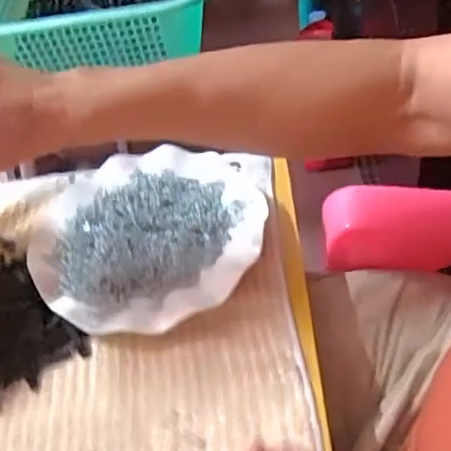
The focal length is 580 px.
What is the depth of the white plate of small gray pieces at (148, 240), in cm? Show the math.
Edges: (27, 240), (263, 240)
Real span: about 19.6 cm
Apparent span = 263 - 27 = 236 px
Distance from the camera = focal length * real span / apparent span = 580 * 19.6 / 236 = 48.2 cm
